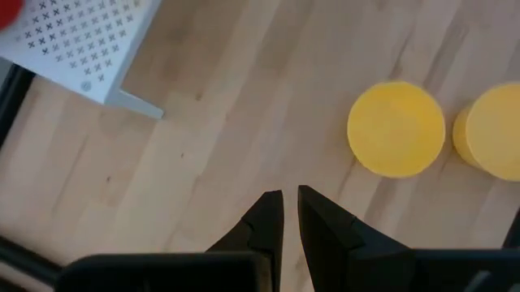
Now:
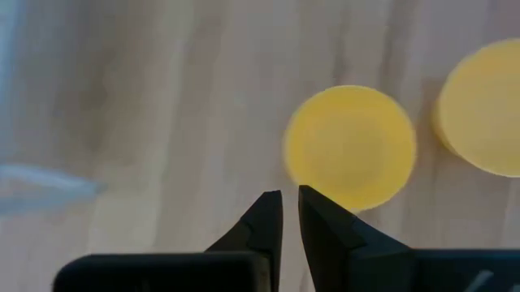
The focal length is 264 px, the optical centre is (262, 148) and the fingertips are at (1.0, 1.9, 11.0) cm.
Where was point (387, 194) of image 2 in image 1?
[415, 169]
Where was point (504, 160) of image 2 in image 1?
[501, 167]
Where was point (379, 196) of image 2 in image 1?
[409, 170]
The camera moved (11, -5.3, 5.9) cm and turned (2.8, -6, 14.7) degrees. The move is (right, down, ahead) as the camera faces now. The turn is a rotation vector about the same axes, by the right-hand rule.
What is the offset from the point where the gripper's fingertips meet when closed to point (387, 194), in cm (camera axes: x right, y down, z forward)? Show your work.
Match in image 1: (415, 169)
Lens distortion: small
With the camera's turn undone = (415, 169) rotated by (-2.8, 6, -14.7) degrees = (457, 138)
Disparity in x = 457 - 387 = 70 px
Pixels from centre = 457 - 262 = 195 px
Depth = (focal length × move right - pixels from centre × move ahead) / disparity = (264 × 11 - 195 × 5.9) / 70 = (2904 - 1150.5) / 70 = 1753.5 / 70 = 25.1 cm
Right of the camera = (x - centre x) × depth / focal length = (387 - 262) × 25.1 / 264 = 11.9 cm
Down from the camera = (y - centre y) × depth / focal length = (194 - 148) × 25.1 / 264 = 4.4 cm
Offset = (right, down, depth) - fingertips = (11.9, 4.4, 25.1) - (1.0, 1.9, 11.0) = (10.9, 2.5, 14.1) cm
Between the fingers? no
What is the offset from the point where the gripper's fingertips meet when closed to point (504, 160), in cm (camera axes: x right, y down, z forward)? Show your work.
Match in image 1: (501, 167)
Lens distortion: small
With the camera's turn undone = (501, 167) rotated by (-2.8, 6, -14.7) degrees = (555, 111)
Disparity in x = 555 - 504 = 51 px
Pixels from centre = 555 - 262 = 293 px
Depth = (focal length × move right - pixels from centre × move ahead) / disparity = (264 × 11 - 293 × 5.9) / 51 = (2904 - 1728.7) / 51 = 1175.3 / 51 = 23.0 cm
Right of the camera ≈ 21.5 cm
Down from the camera ≈ 1.0 cm
Offset = (right, down, depth) - fingertips = (21.5, 1.0, 23.0) - (1.0, 1.9, 11.0) = (20.5, -0.9, 12.0) cm
Between the fingers? no
